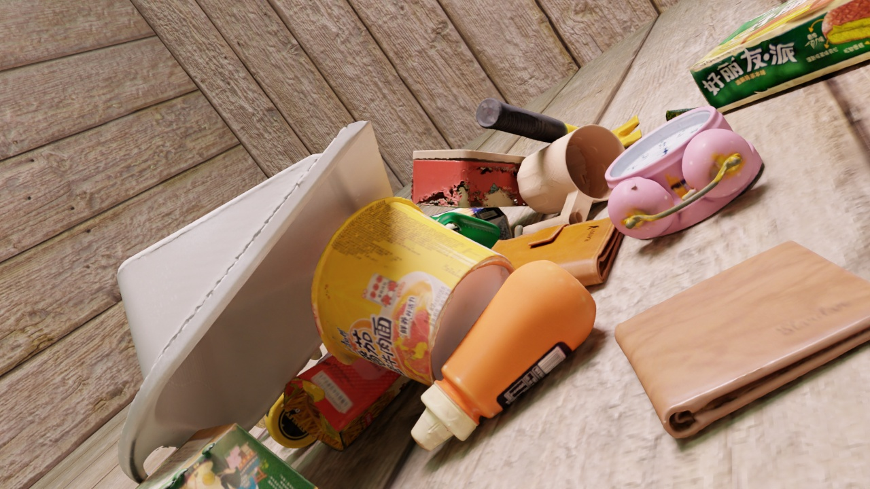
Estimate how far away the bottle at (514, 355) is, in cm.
42.0
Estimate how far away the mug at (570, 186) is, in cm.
70.4
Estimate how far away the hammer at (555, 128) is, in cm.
74.5
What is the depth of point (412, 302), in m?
0.429
